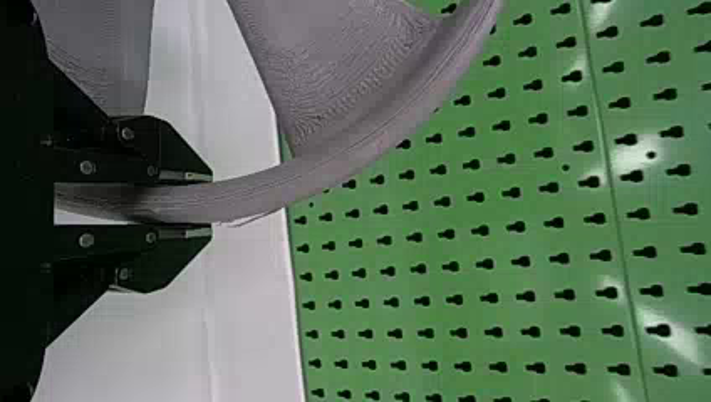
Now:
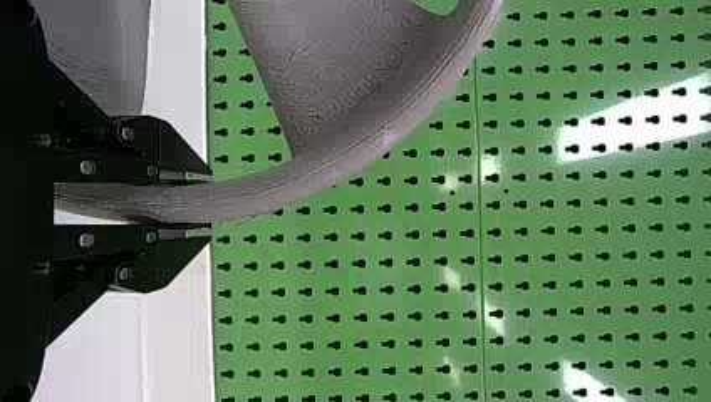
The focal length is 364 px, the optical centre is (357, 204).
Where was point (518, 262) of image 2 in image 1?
[689, 254]
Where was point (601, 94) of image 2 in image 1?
out of view
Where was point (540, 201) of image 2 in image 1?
out of view
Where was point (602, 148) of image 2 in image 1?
out of view
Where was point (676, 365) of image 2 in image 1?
out of view
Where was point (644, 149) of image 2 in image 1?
out of view
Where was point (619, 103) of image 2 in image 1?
out of view
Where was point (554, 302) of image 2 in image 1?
out of view
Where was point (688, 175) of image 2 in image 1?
out of view
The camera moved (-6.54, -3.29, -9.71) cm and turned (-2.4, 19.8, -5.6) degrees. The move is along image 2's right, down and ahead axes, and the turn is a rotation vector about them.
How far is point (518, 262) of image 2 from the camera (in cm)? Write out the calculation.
In image 1: (689, 254)
Lens distortion: small
Corrected for the turn = (689, 254) rotated by (2.4, -19.8, 5.6) degrees = (503, 250)
Disparity in x = 503 - 518 = -15 px
Pixels from centre = 503 - 357 = 146 px
Depth = (focal length * move right - pixels from centre * move ahead) / disparity = (364 * (-6.54) - 146 * (-9.71)) / (-15) = (-2380.56 - (-1417.66)) / (-15) = -962.9 / (-15) = 64.2 cm
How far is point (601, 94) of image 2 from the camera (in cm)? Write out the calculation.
In image 1: out of view, so can't triangulate
Depth by eye ~ 60.5 cm
